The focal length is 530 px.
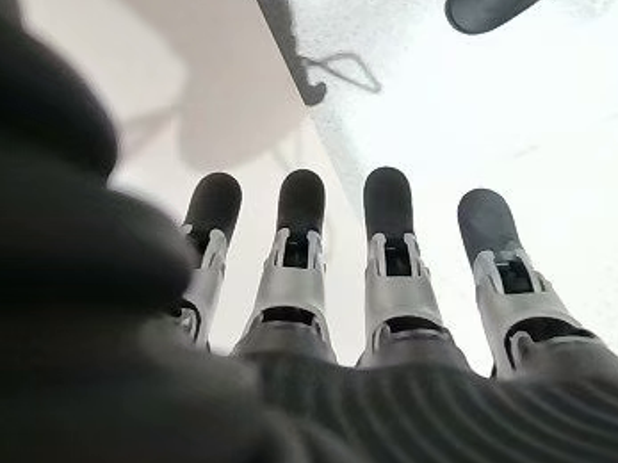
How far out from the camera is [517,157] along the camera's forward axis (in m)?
0.550

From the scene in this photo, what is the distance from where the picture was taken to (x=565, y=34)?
0.508 m

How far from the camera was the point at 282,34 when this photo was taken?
1.789ft

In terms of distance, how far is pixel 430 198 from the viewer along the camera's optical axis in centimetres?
57.5

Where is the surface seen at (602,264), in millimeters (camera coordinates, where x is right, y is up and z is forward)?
(310, -34, 571)

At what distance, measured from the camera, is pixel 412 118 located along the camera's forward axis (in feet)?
1.808

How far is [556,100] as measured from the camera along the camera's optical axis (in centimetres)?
52.8

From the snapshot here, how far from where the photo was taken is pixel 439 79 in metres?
0.537

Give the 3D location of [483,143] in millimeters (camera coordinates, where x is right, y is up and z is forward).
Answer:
(181, 92, 549)

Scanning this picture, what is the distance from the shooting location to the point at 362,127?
1.838 ft

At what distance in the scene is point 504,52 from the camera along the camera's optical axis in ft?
1.709
